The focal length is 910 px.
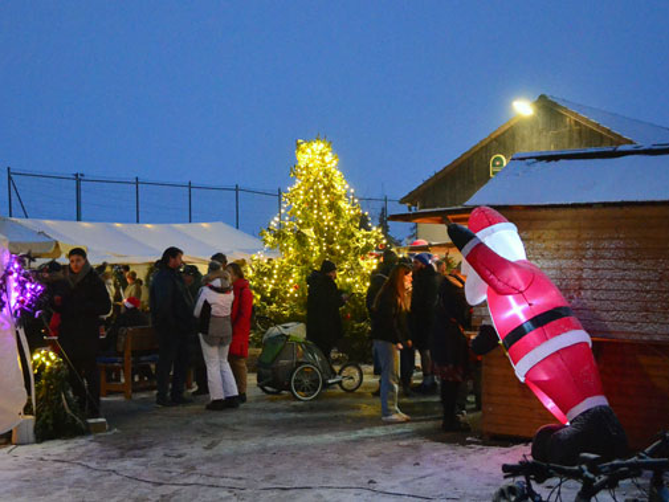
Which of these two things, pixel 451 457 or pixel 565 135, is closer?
pixel 451 457

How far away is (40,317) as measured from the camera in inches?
385

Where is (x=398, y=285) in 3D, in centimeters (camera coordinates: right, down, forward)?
(71, 39, 1025)

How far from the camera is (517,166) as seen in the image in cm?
937

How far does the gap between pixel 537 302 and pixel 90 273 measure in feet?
19.1

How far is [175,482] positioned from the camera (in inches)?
287

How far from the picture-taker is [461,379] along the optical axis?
9426mm

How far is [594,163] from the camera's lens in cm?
903

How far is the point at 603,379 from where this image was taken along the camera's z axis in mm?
8113

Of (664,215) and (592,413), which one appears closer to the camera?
(592,413)

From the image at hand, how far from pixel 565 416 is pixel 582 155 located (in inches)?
159

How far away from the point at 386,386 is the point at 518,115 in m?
23.9

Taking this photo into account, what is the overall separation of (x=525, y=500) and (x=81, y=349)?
7.20 metres

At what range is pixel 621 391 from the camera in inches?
315

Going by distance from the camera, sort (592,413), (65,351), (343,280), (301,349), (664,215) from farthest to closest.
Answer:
1. (343,280)
2. (301,349)
3. (65,351)
4. (664,215)
5. (592,413)

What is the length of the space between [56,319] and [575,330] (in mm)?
6382

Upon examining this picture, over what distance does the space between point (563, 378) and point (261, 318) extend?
11.0 metres

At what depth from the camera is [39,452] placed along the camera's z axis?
8.48 meters

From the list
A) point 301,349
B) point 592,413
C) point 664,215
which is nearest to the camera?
point 592,413

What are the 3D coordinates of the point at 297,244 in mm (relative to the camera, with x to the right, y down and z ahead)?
(-668, -119, 16409)

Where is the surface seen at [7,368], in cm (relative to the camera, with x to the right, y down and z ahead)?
(-319, 115, 882)

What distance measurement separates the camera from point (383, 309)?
33.1 feet

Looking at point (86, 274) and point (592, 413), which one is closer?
point (592, 413)
